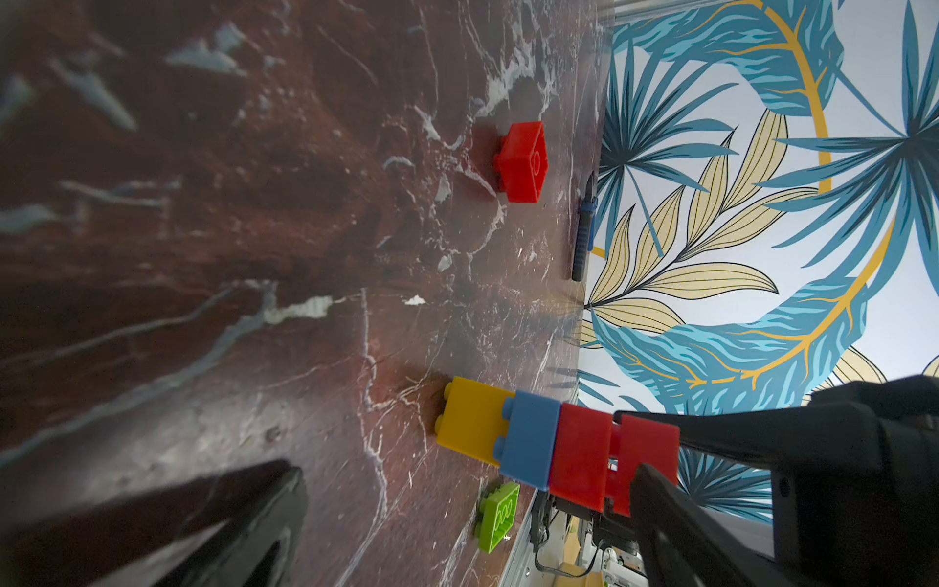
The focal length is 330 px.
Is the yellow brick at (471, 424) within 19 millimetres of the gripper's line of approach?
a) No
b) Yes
a
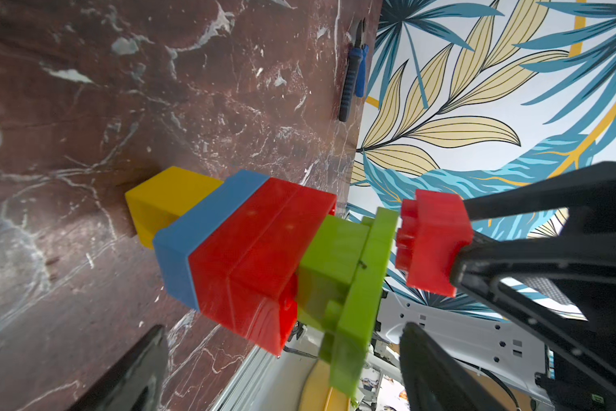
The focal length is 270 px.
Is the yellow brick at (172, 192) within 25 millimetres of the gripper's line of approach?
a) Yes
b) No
b
